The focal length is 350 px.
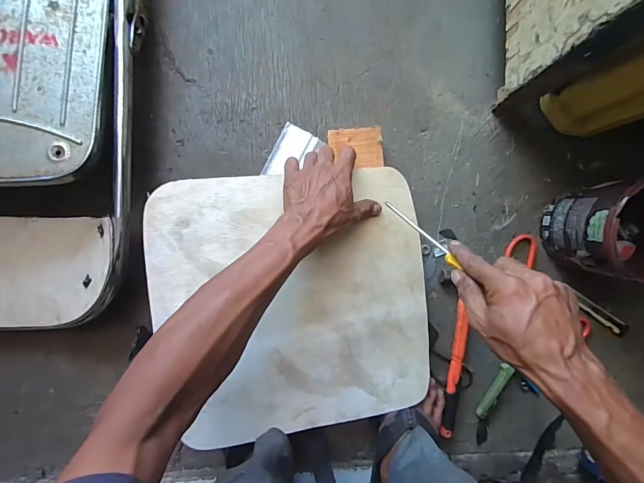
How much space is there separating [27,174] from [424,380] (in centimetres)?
61.9

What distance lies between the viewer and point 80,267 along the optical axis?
49.5 cm

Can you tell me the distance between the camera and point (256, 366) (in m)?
0.489

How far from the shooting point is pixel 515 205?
560 mm

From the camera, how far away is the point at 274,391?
498mm

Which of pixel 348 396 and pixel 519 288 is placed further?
pixel 348 396

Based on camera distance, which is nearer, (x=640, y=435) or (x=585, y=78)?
(x=640, y=435)

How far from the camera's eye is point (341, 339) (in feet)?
1.685

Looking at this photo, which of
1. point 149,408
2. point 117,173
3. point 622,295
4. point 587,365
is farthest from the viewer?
point 622,295

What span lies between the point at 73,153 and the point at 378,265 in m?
0.441

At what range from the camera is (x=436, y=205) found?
0.555 metres

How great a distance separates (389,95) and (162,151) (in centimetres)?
35.6

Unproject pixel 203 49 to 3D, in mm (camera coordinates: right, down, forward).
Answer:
(-179, -289, 527)

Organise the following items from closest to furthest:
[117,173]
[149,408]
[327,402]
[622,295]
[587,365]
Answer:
[149,408] < [587,365] < [117,173] < [327,402] < [622,295]

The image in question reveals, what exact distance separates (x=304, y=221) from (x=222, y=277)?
112 millimetres

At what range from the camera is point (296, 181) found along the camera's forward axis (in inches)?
17.57

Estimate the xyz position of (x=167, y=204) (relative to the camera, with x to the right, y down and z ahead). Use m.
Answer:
(-0.200, -0.048, 0.453)

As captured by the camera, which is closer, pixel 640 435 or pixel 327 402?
pixel 640 435

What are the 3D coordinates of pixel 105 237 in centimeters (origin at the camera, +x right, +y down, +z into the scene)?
(-29.0, -0.5, 46.9)

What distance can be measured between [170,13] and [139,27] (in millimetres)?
73

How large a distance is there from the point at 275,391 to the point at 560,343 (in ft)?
1.176

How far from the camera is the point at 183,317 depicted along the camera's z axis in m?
0.315

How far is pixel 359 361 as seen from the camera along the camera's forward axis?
51.8 cm
